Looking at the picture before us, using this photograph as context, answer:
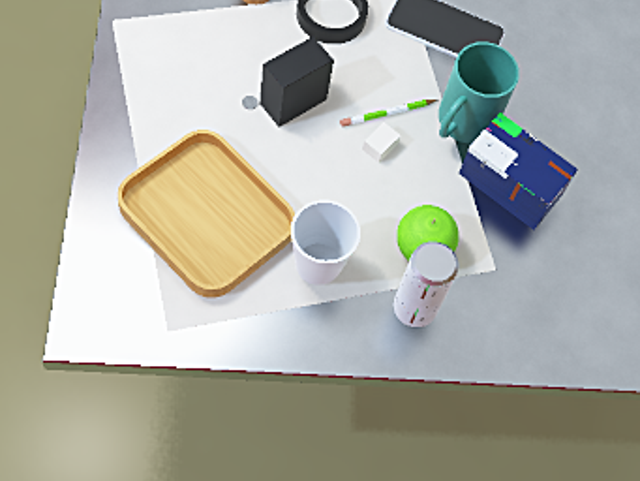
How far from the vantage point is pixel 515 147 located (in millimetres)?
1372

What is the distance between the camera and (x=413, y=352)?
1.325 meters

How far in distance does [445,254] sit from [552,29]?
0.477 m

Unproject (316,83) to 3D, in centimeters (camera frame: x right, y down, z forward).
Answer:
(-0.5, -19.4, 139.7)

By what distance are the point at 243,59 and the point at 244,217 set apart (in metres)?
0.229

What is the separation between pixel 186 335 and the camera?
1.309m

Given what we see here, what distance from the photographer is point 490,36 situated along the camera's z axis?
4.977 ft

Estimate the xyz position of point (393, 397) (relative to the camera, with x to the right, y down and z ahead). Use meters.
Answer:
(0.125, 0.266, 1.938)

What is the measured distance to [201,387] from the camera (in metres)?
1.916

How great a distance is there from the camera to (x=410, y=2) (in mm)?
1528

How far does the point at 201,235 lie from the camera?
1359 millimetres

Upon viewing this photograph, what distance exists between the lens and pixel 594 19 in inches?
61.35

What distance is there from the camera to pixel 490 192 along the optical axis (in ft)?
4.627

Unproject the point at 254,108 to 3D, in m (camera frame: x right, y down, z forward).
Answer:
(-0.083, -0.168, 1.441)
